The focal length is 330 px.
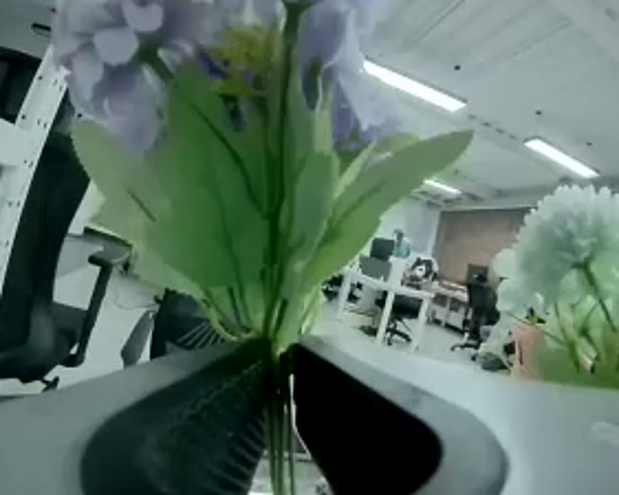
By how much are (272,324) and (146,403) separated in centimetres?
4.7

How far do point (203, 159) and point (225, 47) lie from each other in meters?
0.04

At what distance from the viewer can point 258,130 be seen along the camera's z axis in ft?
0.30

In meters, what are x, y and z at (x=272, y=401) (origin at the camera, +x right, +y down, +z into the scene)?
(-0.012, 0.052, 0.109)

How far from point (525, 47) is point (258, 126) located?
3196mm

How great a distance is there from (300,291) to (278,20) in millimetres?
83

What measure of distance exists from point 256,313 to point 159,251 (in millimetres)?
37

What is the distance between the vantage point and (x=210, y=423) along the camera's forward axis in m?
0.08

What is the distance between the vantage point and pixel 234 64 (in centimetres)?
8.6

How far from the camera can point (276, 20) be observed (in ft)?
0.27

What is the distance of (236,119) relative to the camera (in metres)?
0.09

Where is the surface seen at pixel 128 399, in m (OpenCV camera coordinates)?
(-0.040, 0.036, 0.068)

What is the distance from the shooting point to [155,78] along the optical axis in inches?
3.34

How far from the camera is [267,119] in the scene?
0.300 ft

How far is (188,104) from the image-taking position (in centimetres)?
8.8

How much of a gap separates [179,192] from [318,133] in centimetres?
4.6

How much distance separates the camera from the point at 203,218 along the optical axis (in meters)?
0.10

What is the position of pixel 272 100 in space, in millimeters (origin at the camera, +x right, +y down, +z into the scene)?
(-10, -43, 90)
